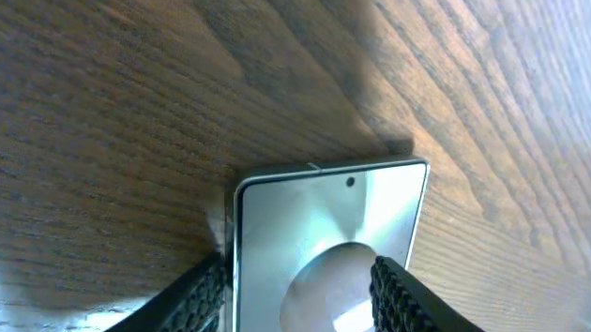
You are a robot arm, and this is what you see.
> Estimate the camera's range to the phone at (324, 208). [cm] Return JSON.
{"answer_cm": 10.0}
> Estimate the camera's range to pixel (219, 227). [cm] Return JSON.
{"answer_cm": 9.5}
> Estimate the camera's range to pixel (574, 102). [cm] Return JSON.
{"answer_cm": 19.3}
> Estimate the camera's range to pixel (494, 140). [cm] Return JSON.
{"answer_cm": 15.9}
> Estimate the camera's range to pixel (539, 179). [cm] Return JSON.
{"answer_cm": 20.1}
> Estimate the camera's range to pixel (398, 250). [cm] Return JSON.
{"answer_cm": 12.6}
